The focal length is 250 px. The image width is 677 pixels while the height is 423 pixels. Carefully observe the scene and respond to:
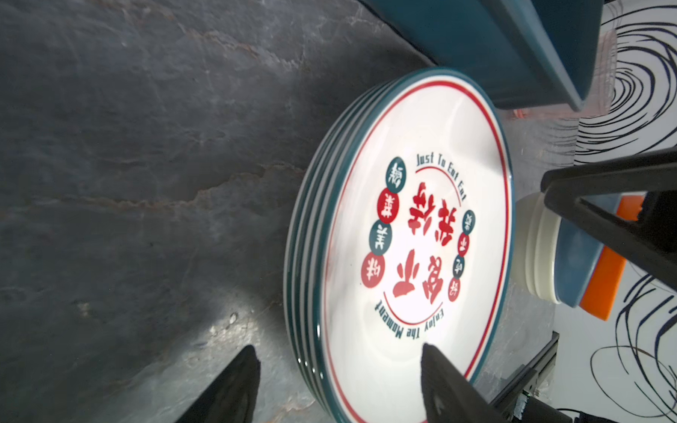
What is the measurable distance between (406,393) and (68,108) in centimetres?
20.2

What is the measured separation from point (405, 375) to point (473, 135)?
0.157m

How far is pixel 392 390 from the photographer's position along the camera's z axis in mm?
149

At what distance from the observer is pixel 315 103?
0.434 ft

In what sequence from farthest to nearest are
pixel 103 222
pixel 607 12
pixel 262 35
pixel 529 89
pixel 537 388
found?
pixel 607 12 → pixel 537 388 → pixel 529 89 → pixel 262 35 → pixel 103 222

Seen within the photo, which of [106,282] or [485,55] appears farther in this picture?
[485,55]

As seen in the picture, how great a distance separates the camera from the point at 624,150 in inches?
20.94

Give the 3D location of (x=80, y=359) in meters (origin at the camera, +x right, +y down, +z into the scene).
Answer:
(-0.086, 0.046, 0.084)

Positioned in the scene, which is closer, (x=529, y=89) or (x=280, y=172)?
(x=280, y=172)

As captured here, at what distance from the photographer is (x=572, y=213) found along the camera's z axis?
0.147 meters

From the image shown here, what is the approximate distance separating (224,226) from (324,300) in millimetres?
53

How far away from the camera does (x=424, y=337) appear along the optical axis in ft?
0.586

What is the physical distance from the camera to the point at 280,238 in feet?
0.414

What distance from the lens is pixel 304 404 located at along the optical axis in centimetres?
14.3

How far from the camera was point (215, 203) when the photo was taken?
106 millimetres

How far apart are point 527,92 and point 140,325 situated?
0.898ft

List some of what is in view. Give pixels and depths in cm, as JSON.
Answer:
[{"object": "top plate", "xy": [412, 236], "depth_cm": 15.9}]

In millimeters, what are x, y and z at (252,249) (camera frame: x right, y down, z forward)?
(-40, 16, 117)
